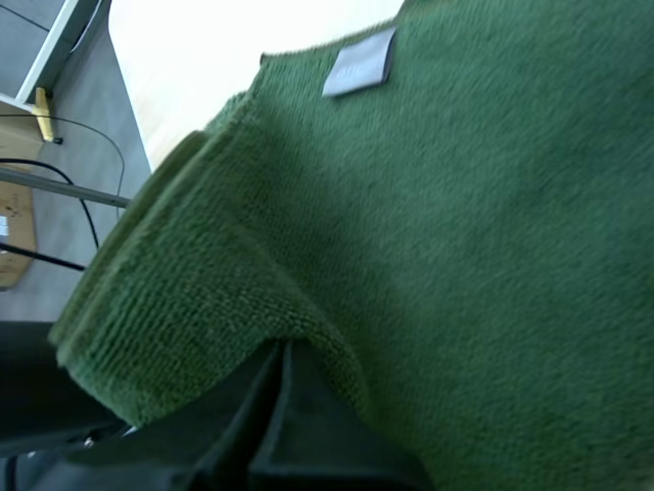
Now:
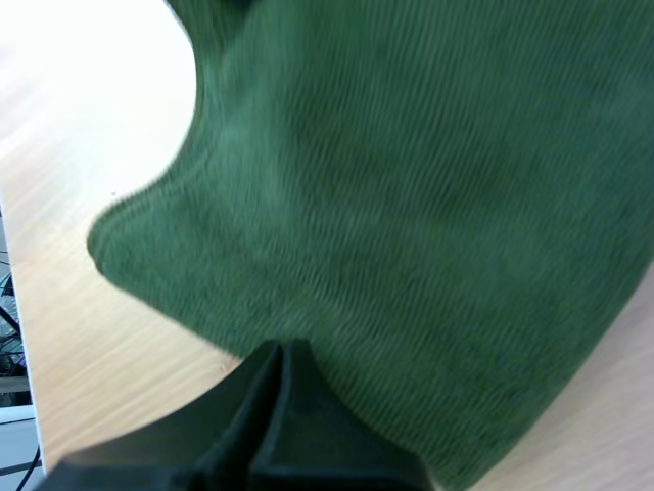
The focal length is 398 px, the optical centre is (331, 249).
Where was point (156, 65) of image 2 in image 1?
[270, 21]
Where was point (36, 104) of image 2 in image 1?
[159, 95]
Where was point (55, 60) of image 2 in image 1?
[170, 47]
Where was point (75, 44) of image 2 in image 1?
[185, 25]
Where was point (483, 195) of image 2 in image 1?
out of view
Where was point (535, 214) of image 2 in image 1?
out of view
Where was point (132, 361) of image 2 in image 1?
hidden
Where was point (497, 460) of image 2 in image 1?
out of view
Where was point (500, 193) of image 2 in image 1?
out of view
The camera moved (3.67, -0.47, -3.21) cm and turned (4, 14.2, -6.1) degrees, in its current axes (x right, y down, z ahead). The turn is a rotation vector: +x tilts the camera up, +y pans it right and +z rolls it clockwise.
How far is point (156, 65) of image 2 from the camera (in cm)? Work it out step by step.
Match in image 1: (270, 21)
Lens distortion: small
Without the rotation = (270, 21) rotated by (-4, -14.2, 6.1) degrees = (192, 33)
Parallax in x = 192 − 156 = 36 px
Pixels from centre = 192 − 331 = -139 px
Depth = (focal length × move right − pixels from centre × move ahead) / parallax = (398 × 3.67 − (-139) × (-3.21)) / 36 = (1460.66 − 446.19) / 36 = 1014.47 / 36 = 28.2 cm
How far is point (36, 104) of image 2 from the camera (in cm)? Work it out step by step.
Match in image 1: (159, 95)
Lens distortion: small
Without the rotation = (159, 95) rotated by (-4, -14.2, 6.1) degrees = (52, 81)
Parallax in y = 81 − 104 = -23 px
Pixels from centre = 81 − 249 = -168 px
Depth = (focal length × move down − pixels from centre × move ahead) / parallax = (398 × (-0.47) − (-168) × (-3.21)) / (-23) = (-187.06 − 539.28) / (-23) = -726.34 / (-23) = 31.6 cm
